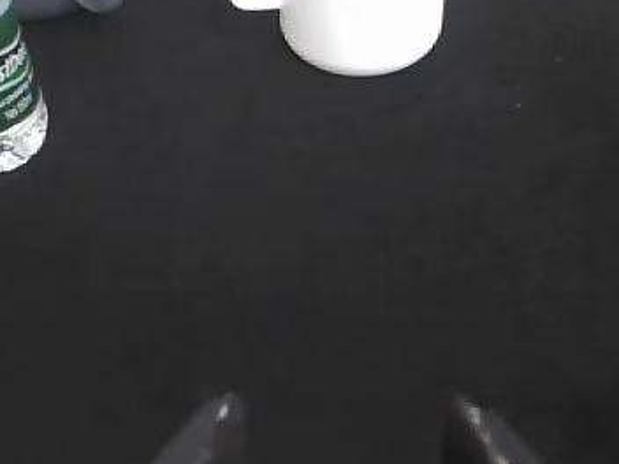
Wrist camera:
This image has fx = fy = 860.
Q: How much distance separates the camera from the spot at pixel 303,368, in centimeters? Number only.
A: 33.1
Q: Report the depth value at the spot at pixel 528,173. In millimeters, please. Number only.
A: 403
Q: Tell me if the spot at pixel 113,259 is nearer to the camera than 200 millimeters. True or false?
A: false
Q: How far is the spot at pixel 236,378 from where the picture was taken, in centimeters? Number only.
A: 32.7
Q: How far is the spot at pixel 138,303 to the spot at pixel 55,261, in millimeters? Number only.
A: 44
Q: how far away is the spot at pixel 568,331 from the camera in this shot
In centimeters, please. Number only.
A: 34.1
